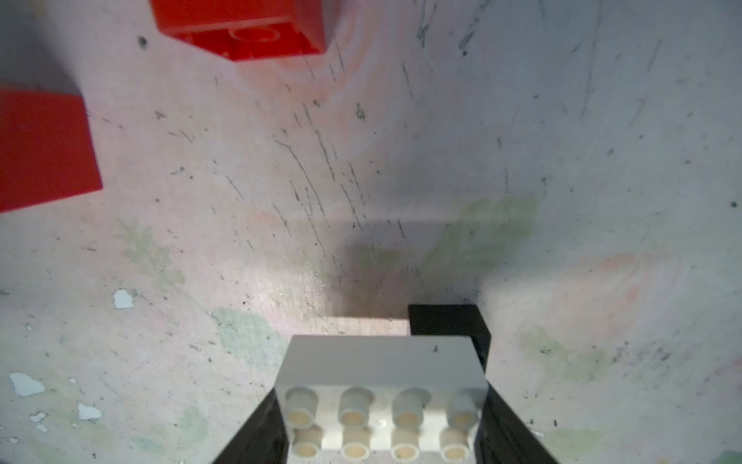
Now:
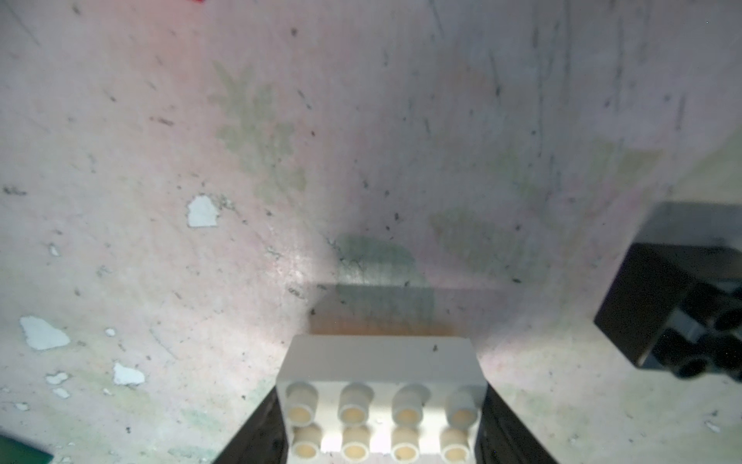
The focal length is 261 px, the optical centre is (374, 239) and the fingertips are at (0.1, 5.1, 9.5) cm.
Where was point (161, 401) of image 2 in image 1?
[116, 431]
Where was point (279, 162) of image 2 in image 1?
[165, 268]
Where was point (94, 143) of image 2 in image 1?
[49, 263]
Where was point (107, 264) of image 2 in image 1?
[65, 334]
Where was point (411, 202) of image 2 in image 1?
[254, 287]
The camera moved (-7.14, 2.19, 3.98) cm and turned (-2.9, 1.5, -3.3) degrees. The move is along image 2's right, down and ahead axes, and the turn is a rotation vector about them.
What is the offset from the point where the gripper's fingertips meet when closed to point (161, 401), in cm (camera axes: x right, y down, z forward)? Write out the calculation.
In image 1: (116, 431)
Lens distortion: small
Corrected for the turn = (116, 431) rotated by (2.9, -1.5, 3.3) degrees = (101, 401)
Shift in x = 101 − 161 = -60 px
Pixels from centre = 101 − 374 = -273 px
Depth = (focal length × move right − pixels from centre × move ahead) ÷ shift = (261 × (-7.14) − (-273) × 3.98) ÷ (-60) = (-1863.54 − (-1086.54)) ÷ (-60) = -777 ÷ (-60) = 12.9 cm
Right of the camera ≈ -10.6 cm
Down from the camera ≈ 7.5 cm
From the fingertips = (right, down, depth) − fingertips = (-10.6, 7.5, 12.9) − (0.1, 5.1, 9.5) = (-10.7, 2.4, 3.4) cm
Between the fingers? no
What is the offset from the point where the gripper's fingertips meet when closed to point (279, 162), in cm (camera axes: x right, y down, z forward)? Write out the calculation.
In image 1: (165, 268)
Lens distortion: small
Corrected for the turn = (165, 268) rotated by (2.9, -1.5, 3.3) degrees = (153, 243)
Shift in x = 153 − 279 = -126 px
Pixels from centre = 153 − 374 = -221 px
Depth = (focal length × move right − pixels from centre × move ahead) ÷ shift = (261 × (-7.14) − (-221) × 3.98) ÷ (-126) = (-1863.54 − (-879.58)) ÷ (-126) = -983.96 ÷ (-126) = 7.8 cm
Right of the camera ≈ -2.9 cm
Down from the camera ≈ -2.1 cm
From the fingertips = (right, down, depth) − fingertips = (-2.9, -2.1, 7.8) − (0.1, 5.1, 9.5) = (-3.0, -7.2, -1.7) cm
Between the fingers? no
